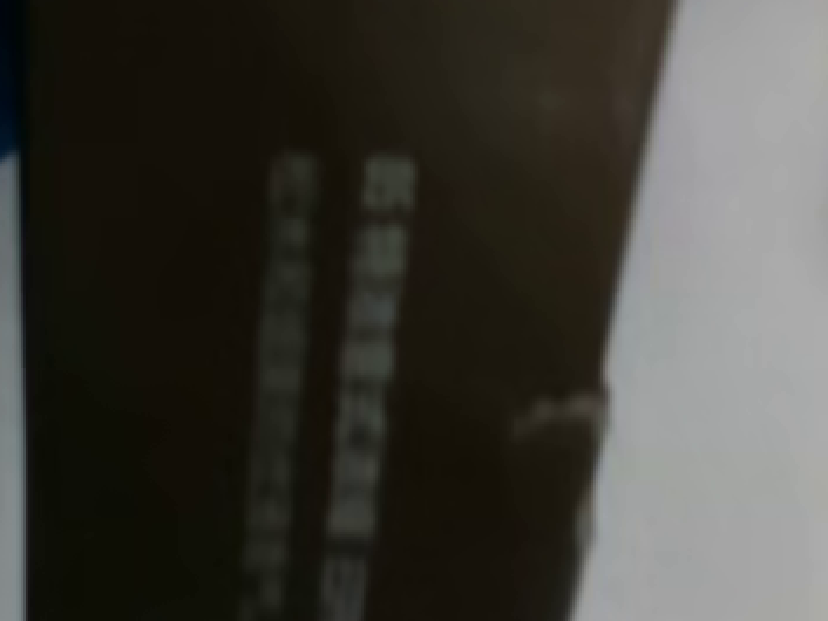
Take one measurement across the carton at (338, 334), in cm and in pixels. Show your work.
Physical span ≈ 3.1 cm
Opposite edges: (25, 327), (606, 340)
Apparent span = √((606 − 25)² + (340 − 327)²) = 581 px
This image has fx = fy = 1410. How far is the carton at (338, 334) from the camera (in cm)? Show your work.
Depth = focal length × physical span ÷ apparent span = 1410 × 3.1 ÷ 581 = 7.5 cm
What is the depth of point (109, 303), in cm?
7.3
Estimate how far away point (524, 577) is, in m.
0.08
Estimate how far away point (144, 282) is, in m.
0.07
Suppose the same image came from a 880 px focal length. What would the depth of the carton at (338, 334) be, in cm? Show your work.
Depth = focal length × physical span ÷ apparent span = 880 × 3.1 ÷ 581 = 4.7 cm
